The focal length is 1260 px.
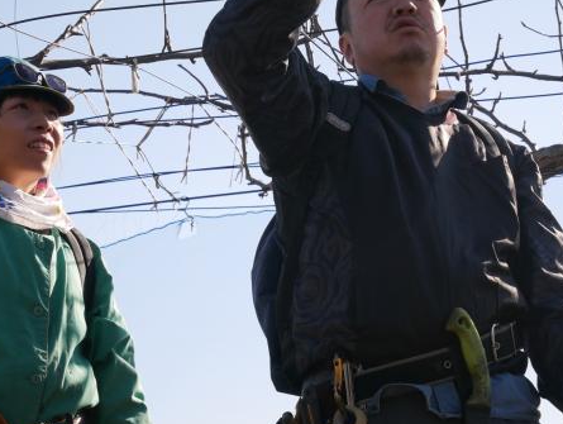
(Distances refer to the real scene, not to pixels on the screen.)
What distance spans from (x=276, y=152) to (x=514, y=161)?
2.07 ft

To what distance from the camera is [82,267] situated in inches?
126

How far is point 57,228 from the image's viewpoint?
3.18 m

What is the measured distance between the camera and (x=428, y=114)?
285 cm

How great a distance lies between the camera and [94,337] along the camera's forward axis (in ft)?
10.4

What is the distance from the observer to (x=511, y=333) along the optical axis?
2.67 m

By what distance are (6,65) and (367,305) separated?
1269mm

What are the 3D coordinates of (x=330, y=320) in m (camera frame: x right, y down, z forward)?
(0.10, 0.22, 2.55)

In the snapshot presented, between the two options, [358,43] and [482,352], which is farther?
[358,43]

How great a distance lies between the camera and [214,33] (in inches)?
102

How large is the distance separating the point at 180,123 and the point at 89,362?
2764 mm

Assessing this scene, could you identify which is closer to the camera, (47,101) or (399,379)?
(399,379)

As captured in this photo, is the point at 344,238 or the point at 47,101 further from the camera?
the point at 47,101

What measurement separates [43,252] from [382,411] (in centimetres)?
103

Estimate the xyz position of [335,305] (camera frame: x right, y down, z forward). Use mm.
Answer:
(110, 189, 2554)

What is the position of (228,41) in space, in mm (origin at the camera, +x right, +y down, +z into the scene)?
(-108, -348, 2564)

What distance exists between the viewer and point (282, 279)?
268 centimetres

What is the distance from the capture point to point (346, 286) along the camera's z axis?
2.56 meters

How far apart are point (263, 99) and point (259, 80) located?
4 cm

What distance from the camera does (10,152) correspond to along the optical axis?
3.17m

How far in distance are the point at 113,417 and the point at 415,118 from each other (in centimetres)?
107
